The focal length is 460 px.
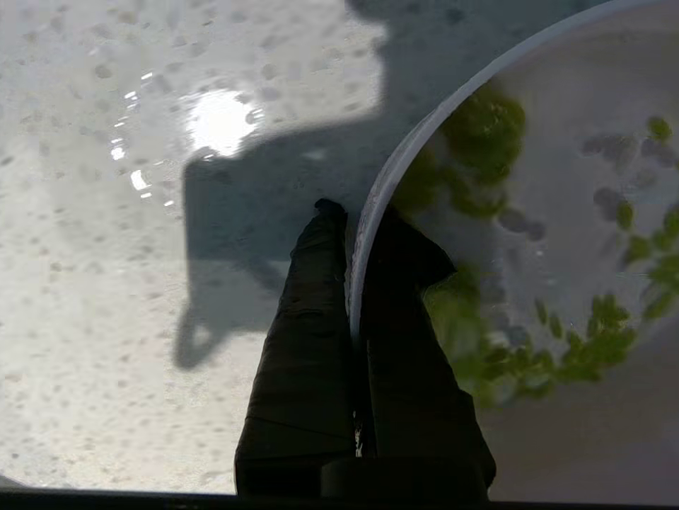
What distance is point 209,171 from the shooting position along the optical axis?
127 millimetres

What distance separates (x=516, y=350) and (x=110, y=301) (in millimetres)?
136

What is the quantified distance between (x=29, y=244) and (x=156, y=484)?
0.109 m

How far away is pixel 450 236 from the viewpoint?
0.484 ft

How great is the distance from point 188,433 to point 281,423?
0.371 ft

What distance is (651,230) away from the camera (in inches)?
5.95

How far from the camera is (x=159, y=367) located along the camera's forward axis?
15.4 cm

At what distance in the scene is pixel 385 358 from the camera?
3.45 inches

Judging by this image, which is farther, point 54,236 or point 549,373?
point 549,373

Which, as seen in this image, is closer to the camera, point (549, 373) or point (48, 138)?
point (48, 138)

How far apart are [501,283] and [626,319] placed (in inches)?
1.78

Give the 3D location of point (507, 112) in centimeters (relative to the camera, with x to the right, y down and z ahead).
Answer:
(4.6, -3.9, 13.0)

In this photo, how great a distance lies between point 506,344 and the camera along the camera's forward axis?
0.526ft

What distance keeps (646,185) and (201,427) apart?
169mm

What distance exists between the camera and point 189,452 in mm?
172

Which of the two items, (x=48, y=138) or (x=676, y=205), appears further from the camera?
(x=676, y=205)

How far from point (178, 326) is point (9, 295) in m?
0.053

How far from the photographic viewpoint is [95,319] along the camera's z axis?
143mm

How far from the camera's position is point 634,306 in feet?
0.524

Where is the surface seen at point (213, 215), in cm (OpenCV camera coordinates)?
(-3.7, -1.1, 13.3)

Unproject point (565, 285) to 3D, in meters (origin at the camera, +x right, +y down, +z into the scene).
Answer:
(0.074, 0.010, 0.157)
